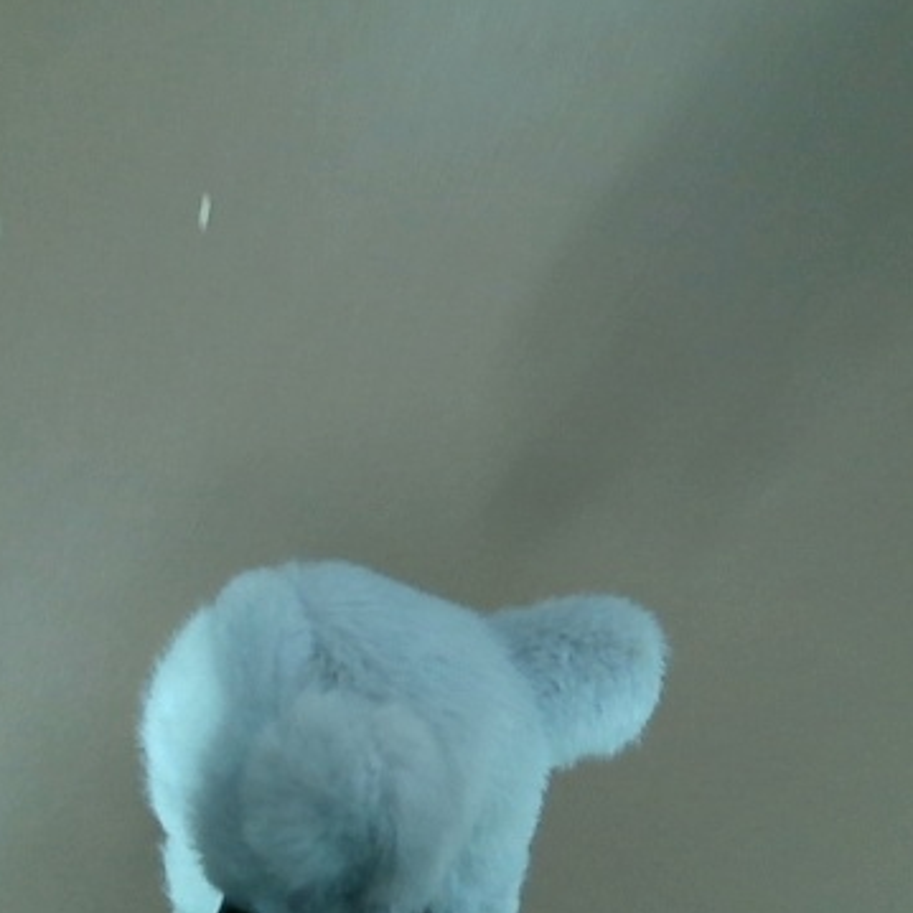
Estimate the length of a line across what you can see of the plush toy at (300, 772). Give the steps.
True size ≈ 7.2 cm
Opposite edges: (153, 680), (517, 909)
Size in pixels = sqrt((517 - 153)^2 + (909 - 680)^2) = 430 px
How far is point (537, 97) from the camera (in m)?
0.302
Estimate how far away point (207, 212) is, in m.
0.313
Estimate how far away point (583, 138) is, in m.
0.304
